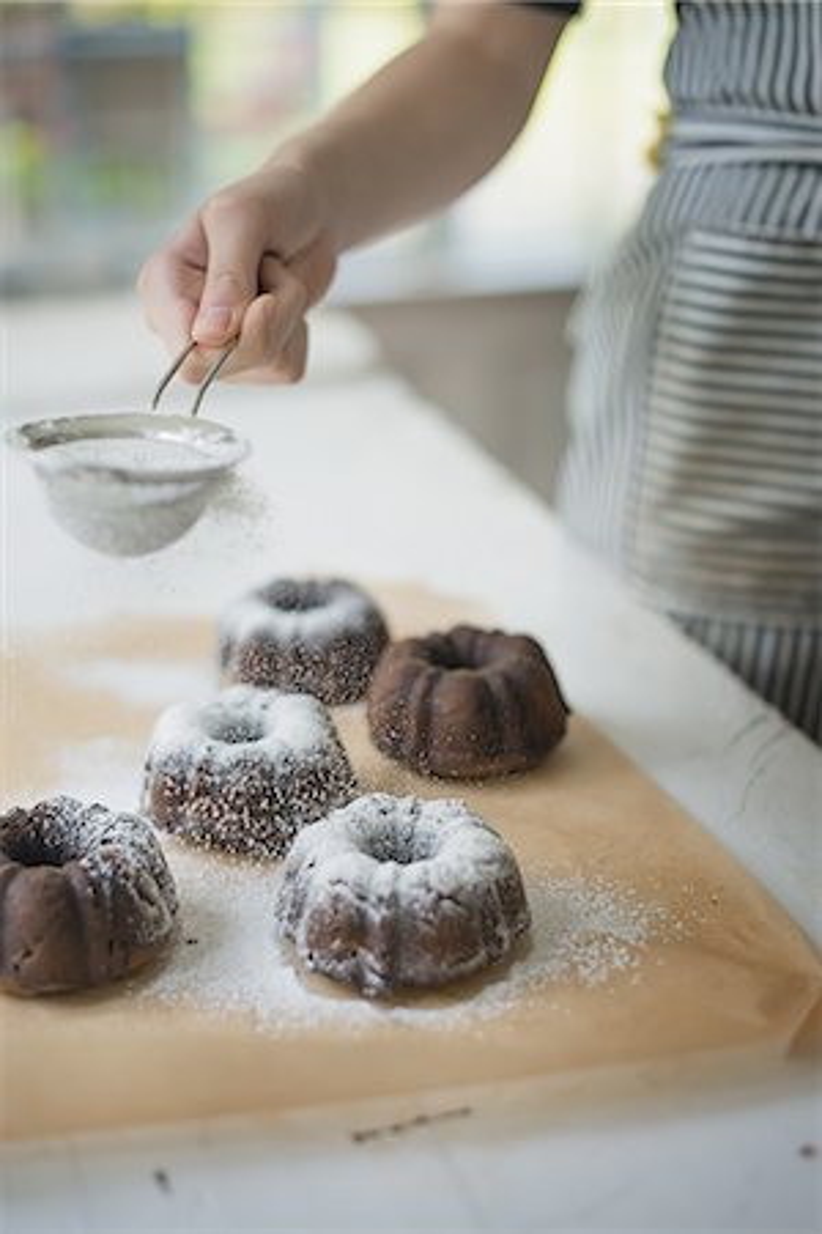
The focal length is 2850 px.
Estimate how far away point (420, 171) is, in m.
1.33
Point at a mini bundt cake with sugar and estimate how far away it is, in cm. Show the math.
Location: (401, 895)
Endpoints: (278, 898), (524, 892)
Apparent size = √((524 - 278)² + (898 - 892)²) = 246 px
Real size ≈ 8.8 cm
Depth = focal length · real size / apparent size = 2850 · 8.8 / 246 = 102.0 cm
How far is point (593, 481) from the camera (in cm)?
144.1
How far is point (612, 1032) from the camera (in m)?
0.98
